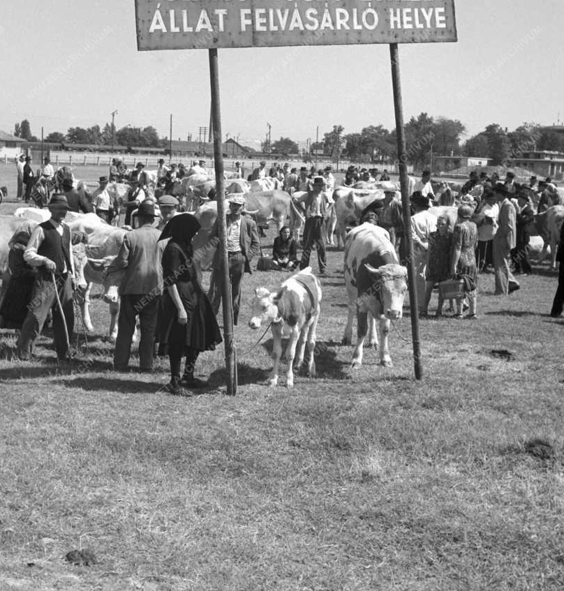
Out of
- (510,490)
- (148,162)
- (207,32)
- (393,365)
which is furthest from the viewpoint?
(148,162)

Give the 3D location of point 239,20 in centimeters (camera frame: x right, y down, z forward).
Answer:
(-43, -283, 894)

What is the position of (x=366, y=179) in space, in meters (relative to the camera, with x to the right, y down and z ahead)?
(3.22, -4.41, 33.26)

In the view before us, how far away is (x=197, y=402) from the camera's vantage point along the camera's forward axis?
900 centimetres

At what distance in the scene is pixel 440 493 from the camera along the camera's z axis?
6.84 meters

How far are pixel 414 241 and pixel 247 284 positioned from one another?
4.23m

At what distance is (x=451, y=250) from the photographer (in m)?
13.8

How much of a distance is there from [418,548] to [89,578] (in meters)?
2.17

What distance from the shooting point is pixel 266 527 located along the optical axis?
616 cm

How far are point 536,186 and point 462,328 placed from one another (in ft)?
63.4

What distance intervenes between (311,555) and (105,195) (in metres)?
18.1

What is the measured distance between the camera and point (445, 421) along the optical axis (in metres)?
8.56

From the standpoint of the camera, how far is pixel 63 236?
1043 centimetres

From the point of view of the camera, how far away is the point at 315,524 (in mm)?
6251

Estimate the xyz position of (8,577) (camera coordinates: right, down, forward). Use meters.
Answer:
(-1.66, 1.71, 5.30)

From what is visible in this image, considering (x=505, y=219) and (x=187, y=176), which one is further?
(x=187, y=176)

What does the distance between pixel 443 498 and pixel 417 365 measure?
346cm

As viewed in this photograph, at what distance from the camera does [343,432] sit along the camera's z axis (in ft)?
26.5

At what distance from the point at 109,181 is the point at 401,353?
2177 centimetres

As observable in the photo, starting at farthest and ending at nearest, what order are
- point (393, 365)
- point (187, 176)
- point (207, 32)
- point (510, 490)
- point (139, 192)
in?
point (187, 176), point (139, 192), point (393, 365), point (207, 32), point (510, 490)

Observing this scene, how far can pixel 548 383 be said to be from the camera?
34.2ft

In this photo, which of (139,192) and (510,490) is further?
(139,192)

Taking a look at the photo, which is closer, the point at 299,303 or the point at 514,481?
the point at 514,481
